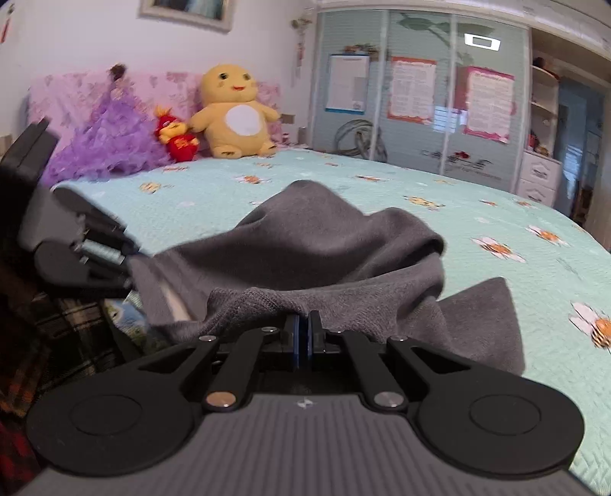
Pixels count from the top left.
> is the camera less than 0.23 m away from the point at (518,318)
no
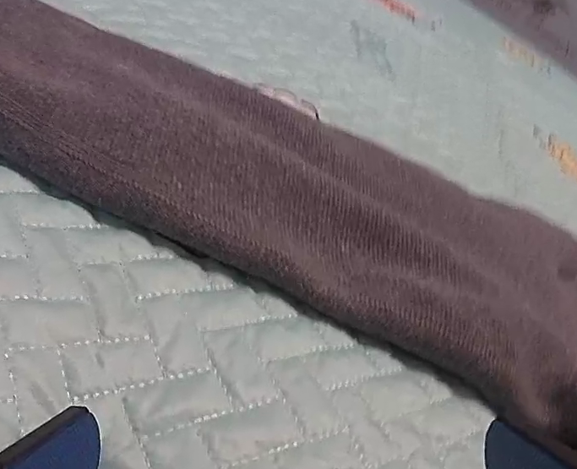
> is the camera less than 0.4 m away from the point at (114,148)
yes
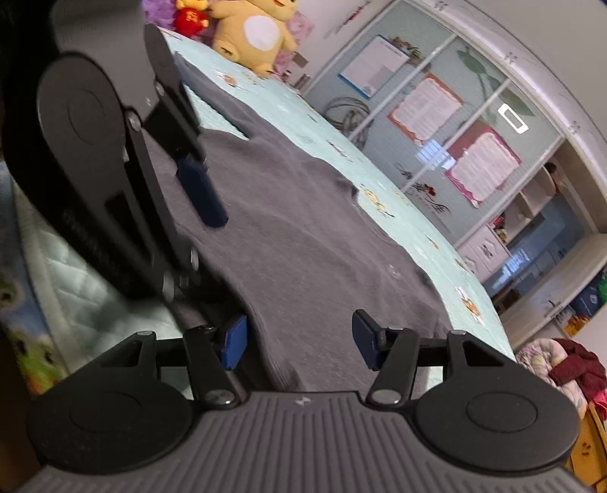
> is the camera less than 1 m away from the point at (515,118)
no
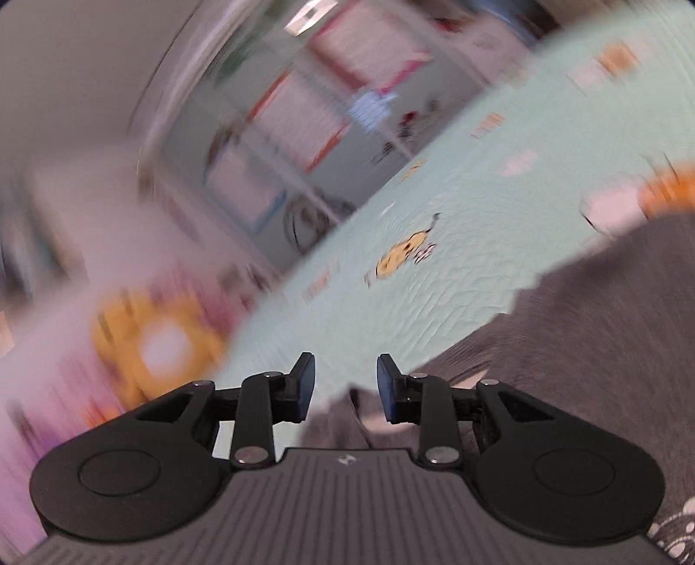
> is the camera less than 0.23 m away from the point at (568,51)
no
